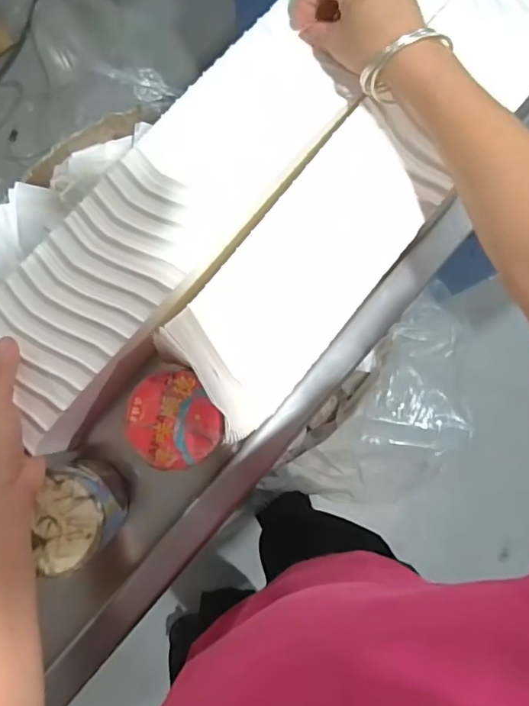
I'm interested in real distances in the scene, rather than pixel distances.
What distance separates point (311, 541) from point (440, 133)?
65.9 cm

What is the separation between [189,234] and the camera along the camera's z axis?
431mm

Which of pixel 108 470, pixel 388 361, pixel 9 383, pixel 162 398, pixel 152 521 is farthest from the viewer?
pixel 388 361

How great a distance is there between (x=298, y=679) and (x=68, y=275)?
32.9 centimetres

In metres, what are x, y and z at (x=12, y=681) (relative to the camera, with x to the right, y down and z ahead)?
(-0.164, 0.211, 0.339)

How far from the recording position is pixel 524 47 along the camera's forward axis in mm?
456

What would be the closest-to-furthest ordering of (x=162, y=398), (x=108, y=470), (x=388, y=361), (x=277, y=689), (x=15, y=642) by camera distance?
(x=277, y=689) → (x=15, y=642) → (x=162, y=398) → (x=108, y=470) → (x=388, y=361)

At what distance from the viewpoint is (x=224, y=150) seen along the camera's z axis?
44.8 centimetres

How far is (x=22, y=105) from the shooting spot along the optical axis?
4.779ft

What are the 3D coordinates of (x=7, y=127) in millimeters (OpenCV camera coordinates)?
(-765, -672, 1445)

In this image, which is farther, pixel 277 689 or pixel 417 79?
pixel 417 79

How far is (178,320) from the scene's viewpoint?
1.388 ft

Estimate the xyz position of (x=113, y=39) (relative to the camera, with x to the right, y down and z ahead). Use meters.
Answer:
(-0.472, -0.980, 1.519)

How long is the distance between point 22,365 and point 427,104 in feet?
1.186

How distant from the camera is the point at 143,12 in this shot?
153.5 cm

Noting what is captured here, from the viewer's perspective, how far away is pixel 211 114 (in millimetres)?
445

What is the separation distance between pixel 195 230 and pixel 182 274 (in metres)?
0.041

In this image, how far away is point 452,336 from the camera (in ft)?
2.518

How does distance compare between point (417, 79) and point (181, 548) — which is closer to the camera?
point (417, 79)

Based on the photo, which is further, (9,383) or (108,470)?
(108,470)

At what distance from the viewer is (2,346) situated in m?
0.398

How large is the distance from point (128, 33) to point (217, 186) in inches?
56.45

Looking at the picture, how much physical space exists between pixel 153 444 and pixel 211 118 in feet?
0.949
